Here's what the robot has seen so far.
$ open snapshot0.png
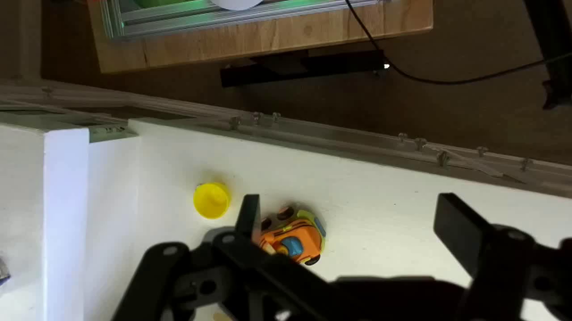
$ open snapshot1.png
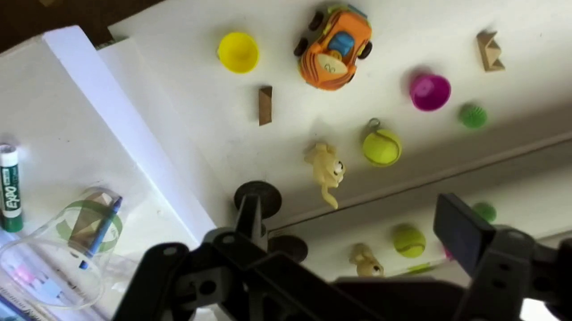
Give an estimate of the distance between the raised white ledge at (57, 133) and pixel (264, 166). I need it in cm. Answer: 34.8 centimeters
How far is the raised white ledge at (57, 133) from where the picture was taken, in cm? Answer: 34.5 centimeters
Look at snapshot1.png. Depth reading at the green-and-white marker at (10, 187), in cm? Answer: 36.1 centimeters
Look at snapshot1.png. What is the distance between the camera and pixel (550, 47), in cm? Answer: 51.4 centimeters
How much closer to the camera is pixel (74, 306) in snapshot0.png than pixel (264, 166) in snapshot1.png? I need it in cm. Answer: 19.1 centimeters
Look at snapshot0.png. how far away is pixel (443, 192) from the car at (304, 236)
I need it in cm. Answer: 22.2 centimeters
